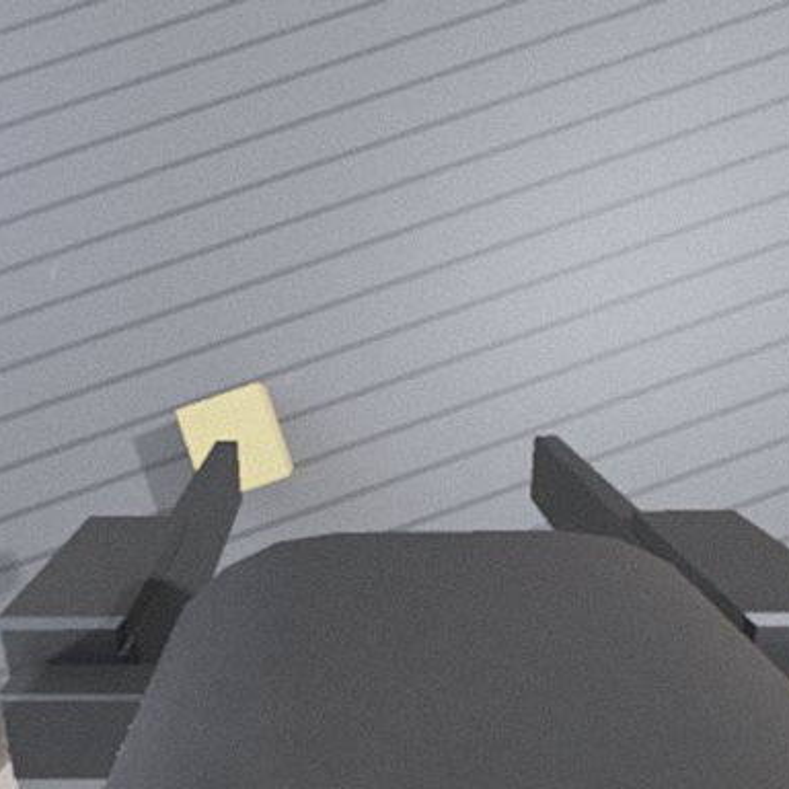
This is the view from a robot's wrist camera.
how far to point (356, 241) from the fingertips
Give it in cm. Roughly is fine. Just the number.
20
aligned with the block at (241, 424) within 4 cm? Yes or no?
no
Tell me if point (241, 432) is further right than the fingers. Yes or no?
no
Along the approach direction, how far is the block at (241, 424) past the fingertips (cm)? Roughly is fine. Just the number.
12
